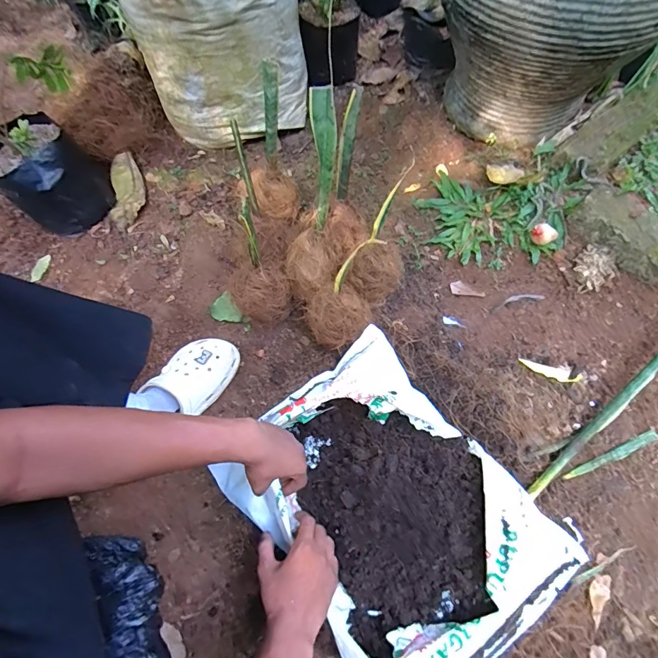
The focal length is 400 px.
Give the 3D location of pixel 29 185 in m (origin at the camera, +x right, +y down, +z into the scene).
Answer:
(-0.515, -0.247, 0.690)

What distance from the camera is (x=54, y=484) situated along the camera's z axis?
1.068 feet

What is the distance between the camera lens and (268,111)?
2.159 feet

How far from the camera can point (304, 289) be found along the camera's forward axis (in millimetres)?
688

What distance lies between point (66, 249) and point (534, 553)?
958mm

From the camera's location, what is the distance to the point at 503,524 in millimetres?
544

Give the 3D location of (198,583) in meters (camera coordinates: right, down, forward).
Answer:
(-0.187, 0.363, 0.573)

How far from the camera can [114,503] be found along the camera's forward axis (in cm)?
62.2

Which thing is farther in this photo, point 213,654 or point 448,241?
point 448,241

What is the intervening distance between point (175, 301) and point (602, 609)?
802 mm

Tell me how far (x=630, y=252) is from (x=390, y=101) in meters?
0.578

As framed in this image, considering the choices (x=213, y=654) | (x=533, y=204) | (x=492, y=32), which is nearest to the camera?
(x=213, y=654)

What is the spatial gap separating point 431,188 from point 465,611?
0.723 m

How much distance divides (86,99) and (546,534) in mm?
1093

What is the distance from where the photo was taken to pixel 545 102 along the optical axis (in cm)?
72.7

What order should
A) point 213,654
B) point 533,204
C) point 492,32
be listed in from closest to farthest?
point 213,654
point 492,32
point 533,204

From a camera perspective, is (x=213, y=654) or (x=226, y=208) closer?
(x=213, y=654)

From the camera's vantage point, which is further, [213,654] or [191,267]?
[191,267]

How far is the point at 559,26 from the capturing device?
1.810 feet

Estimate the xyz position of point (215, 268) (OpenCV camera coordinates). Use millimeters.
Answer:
(-219, -117, 776)

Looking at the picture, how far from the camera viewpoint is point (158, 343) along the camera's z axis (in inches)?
28.39

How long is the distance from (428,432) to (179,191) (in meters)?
0.663

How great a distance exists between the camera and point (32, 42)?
3.344 ft
